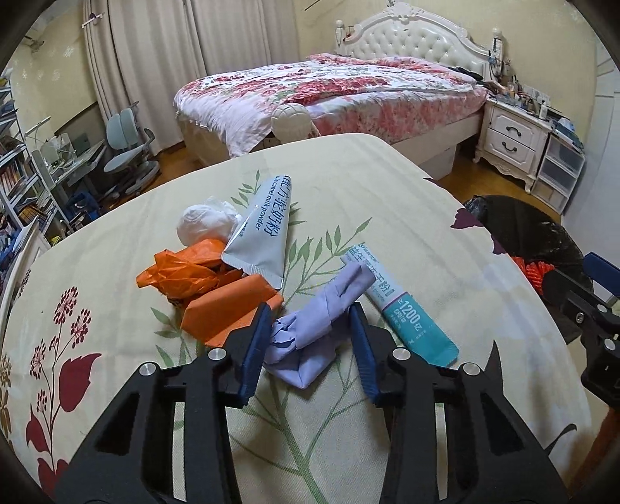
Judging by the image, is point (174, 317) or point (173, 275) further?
point (174, 317)

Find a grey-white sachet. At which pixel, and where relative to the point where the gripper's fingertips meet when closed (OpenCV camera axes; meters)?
[267, 229], offset (-0.030, -0.050, 0.034)

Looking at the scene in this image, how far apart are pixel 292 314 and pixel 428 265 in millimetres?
103

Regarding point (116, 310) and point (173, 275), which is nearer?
point (173, 275)

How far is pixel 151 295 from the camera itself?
159mm

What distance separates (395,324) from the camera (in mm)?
125

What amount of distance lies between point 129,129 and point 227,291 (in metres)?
2.47

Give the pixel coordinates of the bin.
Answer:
[535, 237]

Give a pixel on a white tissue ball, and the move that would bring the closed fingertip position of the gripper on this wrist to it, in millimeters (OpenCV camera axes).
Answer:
(205, 221), offset (-73, -55, 26)

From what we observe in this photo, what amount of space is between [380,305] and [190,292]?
110mm

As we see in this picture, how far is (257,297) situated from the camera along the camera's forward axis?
0.14 meters

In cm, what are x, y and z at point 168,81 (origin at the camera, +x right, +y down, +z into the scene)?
(-152.8, -181.2, 173.4)

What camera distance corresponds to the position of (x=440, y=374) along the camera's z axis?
2.66 inches

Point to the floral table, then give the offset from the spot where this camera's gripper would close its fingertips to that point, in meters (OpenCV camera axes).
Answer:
(368,186), offset (0.057, -0.098, 0.096)

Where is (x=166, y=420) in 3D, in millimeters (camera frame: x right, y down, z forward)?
(-48, 56, 53)

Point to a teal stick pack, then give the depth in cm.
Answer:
[403, 306], 12.7 cm

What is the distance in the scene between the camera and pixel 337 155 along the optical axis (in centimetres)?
27.8

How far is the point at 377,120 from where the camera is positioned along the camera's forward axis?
0.67 meters

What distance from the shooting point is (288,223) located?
183mm

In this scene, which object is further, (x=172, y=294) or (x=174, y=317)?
(x=174, y=317)

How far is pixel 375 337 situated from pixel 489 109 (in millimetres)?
1913

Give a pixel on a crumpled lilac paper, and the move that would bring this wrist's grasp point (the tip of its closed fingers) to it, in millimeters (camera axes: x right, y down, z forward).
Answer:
(322, 326), offset (6, 1, -21)

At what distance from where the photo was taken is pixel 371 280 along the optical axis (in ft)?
0.40
